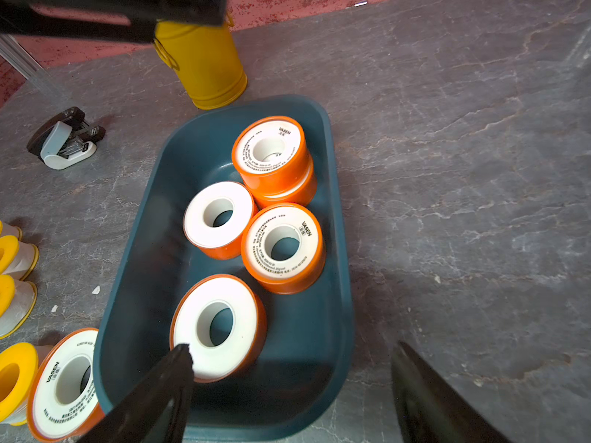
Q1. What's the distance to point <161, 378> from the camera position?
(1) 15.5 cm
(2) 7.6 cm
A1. 2

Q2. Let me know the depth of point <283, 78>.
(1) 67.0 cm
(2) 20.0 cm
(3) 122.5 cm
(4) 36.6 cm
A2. 4

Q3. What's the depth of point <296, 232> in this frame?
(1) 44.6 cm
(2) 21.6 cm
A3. 2

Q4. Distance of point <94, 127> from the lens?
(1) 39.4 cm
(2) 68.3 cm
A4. 1

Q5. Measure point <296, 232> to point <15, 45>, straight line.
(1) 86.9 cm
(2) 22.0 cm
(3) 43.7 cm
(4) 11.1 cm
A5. 1

